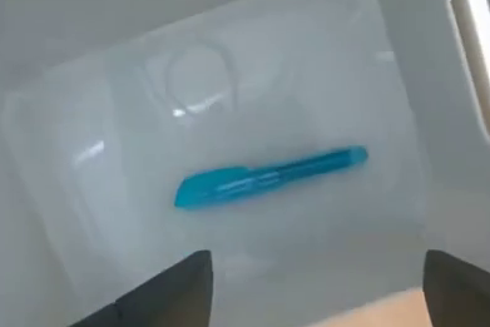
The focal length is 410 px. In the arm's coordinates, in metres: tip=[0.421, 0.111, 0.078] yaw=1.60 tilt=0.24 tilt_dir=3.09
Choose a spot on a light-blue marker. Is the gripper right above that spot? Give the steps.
Light-blue marker: at (266, 177)
Spot straight below the gripper: (302, 216)
Offset right in the image ≈ -0.017 m
Offset up in the image ≈ 0.020 m
Image right, in the arm's axes = (cos(yaw), sin(yaw)) = (cos(1.60), sin(1.60)) = (-0.029, 1.000)
Image up, in the arm's axes = (-sin(yaw), cos(yaw)) = (-1.000, -0.029)
Move = offset right × image right + offset up × image up = -0.017 × (-0.029, 1.000) + 0.020 × (-1.000, -0.029) = (-0.020, -0.018) m
Target = tip + move = (0.421, 0.111) + (-0.020, -0.018) = (0.401, 0.093) m
Length of the move = √((-0.020)² + (-0.018)²) = 0.027 m
Lined up (within 0.02 m)? 0.027 ≥ 0.02, so no
